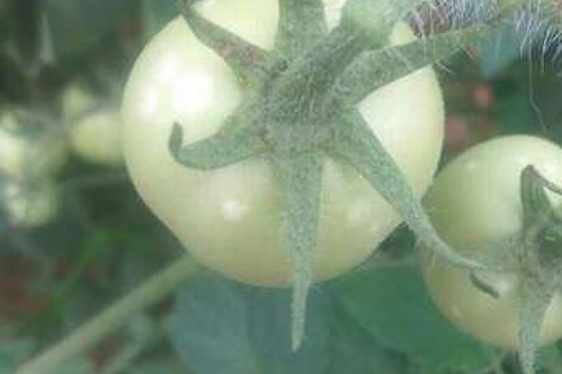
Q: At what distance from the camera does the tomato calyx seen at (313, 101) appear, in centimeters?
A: 29.6
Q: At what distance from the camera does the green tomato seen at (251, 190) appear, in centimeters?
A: 30.8
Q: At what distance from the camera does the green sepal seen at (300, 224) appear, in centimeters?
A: 30.0
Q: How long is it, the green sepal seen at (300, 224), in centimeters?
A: 3.2
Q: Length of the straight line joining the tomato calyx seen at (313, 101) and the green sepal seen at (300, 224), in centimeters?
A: 2.0
